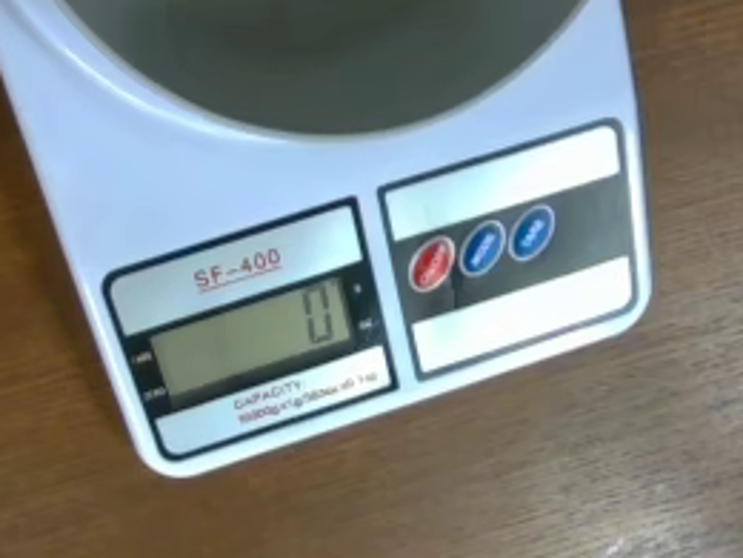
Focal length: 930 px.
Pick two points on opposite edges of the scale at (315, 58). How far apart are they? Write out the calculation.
True size ~ 15.7 cm
Edge pixels: (42, 180), (642, 166)
Apparent size = sqrt((642 - 42)**2 + (180 - 166)**2) = 600 px
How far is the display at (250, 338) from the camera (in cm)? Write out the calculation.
True size ~ 5.1 cm
Edge pixels: (161, 366), (347, 310)
Apparent size = sqrt((347 - 161)**2 + (366 - 310)**2) = 194 px
Depth = focal length * true size / apparent size = 930 * 5.1 / 194 = 24.4 cm
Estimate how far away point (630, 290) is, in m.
0.26
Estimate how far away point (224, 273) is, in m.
0.24
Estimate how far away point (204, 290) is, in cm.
23.8
